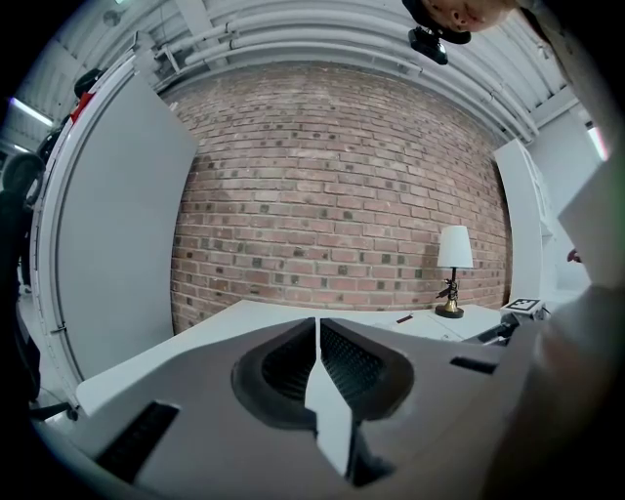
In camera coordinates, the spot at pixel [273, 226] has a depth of 0.601 m.
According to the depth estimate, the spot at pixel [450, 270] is 0.603 m from the camera.
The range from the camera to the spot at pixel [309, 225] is 0.604 m.
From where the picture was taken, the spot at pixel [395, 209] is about 0.615 m away.
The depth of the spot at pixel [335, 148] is 0.628 m.
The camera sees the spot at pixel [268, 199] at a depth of 0.607 m.
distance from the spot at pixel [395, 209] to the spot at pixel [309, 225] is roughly 0.405 m
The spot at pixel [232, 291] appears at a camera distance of 0.579 m.
